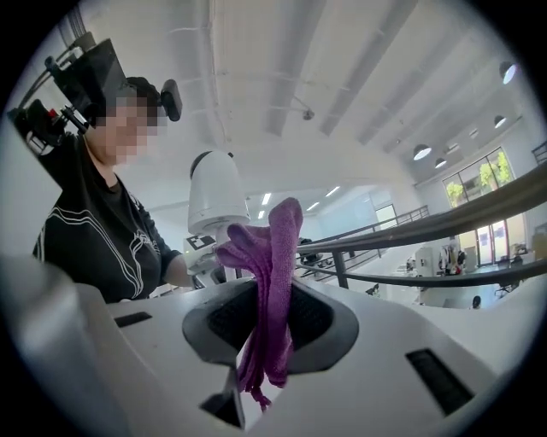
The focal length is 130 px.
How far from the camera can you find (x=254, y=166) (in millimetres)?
2756

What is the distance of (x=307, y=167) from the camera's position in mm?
3064

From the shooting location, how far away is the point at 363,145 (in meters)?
3.594

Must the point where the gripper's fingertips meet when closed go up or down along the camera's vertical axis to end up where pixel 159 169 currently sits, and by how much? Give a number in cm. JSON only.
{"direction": "up", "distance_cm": 109.7}

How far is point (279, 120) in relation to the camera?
2539 millimetres

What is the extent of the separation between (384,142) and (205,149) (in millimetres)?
5712

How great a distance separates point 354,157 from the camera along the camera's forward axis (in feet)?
11.525

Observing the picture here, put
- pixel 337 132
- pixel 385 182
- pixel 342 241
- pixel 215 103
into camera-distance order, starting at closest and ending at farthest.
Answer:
pixel 342 241
pixel 215 103
pixel 337 132
pixel 385 182

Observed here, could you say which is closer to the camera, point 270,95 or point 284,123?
point 270,95

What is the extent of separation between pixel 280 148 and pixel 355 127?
2.473 meters

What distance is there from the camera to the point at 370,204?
4.873 metres

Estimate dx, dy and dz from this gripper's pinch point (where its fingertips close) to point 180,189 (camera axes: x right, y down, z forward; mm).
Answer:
(-1955, -602, 2269)

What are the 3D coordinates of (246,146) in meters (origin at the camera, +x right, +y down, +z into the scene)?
(-0.616, -1.611, 2.785)

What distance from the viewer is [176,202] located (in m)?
2.325

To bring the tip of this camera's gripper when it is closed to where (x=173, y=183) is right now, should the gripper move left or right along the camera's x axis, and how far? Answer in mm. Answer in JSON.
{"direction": "left", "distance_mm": 2139}

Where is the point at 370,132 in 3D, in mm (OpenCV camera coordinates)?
(3095, -2607, 3076)

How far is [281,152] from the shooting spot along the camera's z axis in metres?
2.970

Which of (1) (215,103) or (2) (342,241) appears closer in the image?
(2) (342,241)

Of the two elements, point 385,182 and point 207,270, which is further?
point 385,182

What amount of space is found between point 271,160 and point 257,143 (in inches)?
21.51

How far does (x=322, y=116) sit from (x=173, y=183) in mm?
3846

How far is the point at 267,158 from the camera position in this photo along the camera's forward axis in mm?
2854

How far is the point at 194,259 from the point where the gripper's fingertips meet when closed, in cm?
17.7

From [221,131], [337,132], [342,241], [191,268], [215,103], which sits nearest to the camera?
[191,268]

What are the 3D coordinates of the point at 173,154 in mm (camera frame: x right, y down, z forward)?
(-2317, -1426, 2410)

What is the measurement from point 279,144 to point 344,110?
1.890 meters

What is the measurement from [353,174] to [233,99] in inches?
142.13
